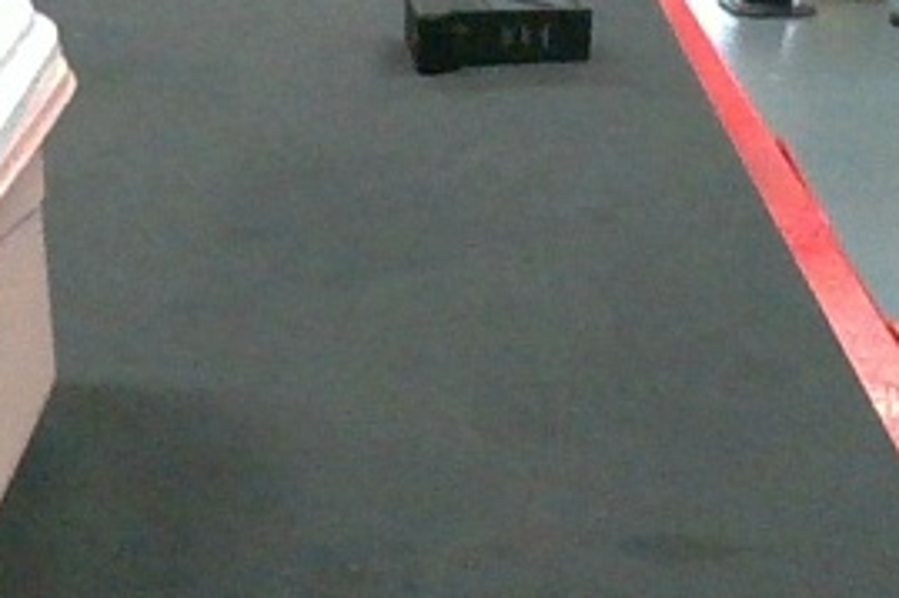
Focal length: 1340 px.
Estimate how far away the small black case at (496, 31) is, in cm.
104.0
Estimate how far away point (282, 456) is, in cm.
54.0
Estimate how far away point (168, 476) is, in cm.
52.6
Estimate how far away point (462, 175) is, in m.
0.816
